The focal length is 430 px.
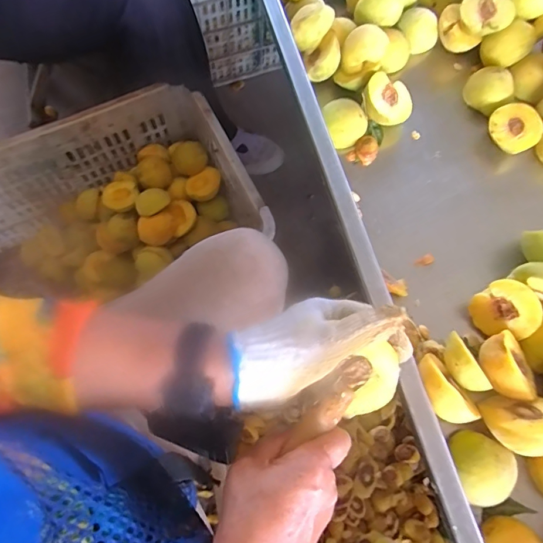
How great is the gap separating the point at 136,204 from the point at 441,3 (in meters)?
0.54

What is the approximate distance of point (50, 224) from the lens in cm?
87.8

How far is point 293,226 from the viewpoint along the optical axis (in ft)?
3.09

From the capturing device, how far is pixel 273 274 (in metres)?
0.45

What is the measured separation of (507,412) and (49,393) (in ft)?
1.26

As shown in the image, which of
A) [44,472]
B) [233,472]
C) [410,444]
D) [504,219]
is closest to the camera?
[44,472]

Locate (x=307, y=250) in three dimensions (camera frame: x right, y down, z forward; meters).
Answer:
(0.077, -0.045, 0.912)

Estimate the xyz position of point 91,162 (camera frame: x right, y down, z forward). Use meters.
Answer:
(-0.335, -0.202, 0.790)

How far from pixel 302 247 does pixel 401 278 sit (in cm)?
46.5

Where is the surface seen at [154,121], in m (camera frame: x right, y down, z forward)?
(-0.213, -0.273, 0.774)

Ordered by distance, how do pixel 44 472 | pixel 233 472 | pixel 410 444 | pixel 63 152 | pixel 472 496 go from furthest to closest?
pixel 63 152 > pixel 410 444 > pixel 472 496 > pixel 233 472 > pixel 44 472

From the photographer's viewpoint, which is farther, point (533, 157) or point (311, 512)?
point (533, 157)

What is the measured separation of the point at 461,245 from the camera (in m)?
0.48

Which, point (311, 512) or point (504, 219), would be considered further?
point (504, 219)

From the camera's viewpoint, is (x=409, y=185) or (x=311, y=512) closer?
(x=311, y=512)

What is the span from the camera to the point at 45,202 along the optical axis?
827 millimetres

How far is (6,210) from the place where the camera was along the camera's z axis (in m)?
0.81

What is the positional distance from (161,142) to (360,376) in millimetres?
674

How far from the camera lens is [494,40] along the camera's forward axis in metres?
0.54

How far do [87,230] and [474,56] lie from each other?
0.71 m

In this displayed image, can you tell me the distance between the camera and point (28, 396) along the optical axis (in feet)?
0.95

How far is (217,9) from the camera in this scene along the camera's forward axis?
2.878 feet

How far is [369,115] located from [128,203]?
431mm
